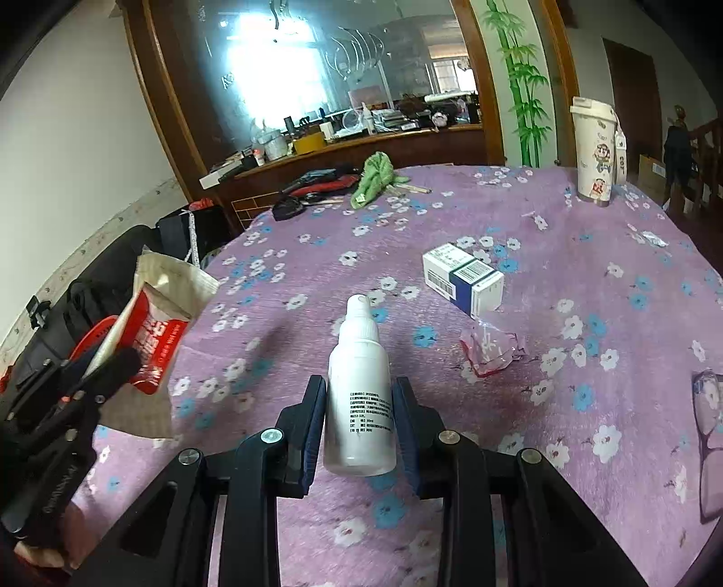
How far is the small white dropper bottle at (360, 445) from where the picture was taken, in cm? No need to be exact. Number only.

10

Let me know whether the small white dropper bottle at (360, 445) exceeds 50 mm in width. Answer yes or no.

No

